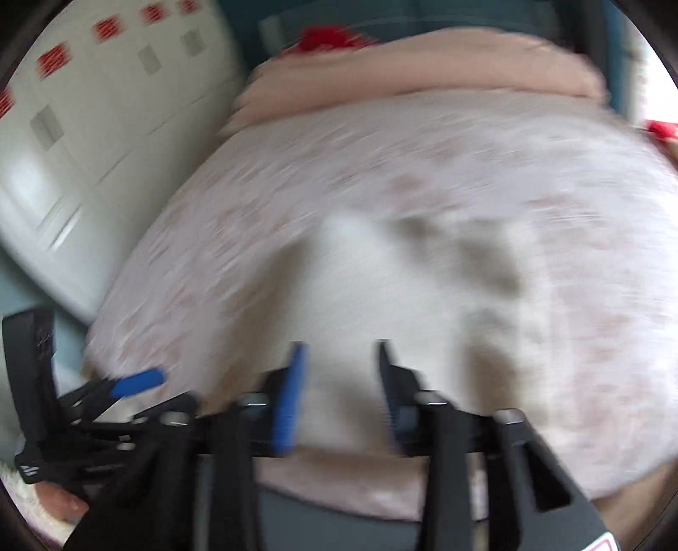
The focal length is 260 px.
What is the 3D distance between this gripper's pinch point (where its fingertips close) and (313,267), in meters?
0.149

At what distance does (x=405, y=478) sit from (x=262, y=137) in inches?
37.32

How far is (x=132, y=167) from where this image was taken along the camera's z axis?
888 millimetres

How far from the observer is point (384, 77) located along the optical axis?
0.703m

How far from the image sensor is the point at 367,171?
0.452 m

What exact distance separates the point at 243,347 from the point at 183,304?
16.1 centimetres

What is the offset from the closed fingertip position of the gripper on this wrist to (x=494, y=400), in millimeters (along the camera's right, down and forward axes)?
(143, 71, 64)

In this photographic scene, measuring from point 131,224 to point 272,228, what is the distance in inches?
41.95

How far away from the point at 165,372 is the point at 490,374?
0.414m

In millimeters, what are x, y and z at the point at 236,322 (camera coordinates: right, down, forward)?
(-135, 50, 321)

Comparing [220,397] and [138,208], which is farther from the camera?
[138,208]

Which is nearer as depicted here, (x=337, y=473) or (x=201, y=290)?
(x=337, y=473)

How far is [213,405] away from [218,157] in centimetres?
85.1

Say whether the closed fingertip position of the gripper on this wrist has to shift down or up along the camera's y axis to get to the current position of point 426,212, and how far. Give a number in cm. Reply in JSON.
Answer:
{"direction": "up", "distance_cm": 14.0}

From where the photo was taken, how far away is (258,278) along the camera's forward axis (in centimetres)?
35.5

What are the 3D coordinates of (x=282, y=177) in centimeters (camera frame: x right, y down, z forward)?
(-12.3, -23.2, 52.5)

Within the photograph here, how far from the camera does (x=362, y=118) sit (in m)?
0.643

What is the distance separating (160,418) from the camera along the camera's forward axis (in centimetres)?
6.1

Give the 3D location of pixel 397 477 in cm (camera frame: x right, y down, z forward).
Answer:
(5.2, 17.1, 18.0)

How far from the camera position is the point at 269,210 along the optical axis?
1.497 feet

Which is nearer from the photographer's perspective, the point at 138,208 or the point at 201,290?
the point at 201,290

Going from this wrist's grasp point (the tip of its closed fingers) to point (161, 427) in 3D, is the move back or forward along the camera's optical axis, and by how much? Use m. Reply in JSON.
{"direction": "back", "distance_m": 0.071}

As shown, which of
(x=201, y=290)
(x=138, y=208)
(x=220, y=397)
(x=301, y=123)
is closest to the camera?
(x=220, y=397)

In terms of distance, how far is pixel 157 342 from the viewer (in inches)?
13.52

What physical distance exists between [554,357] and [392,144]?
19.59 inches

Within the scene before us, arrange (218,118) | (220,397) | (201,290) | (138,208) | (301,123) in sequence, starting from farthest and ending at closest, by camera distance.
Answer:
(218,118), (138,208), (301,123), (201,290), (220,397)

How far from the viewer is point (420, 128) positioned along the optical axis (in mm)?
526
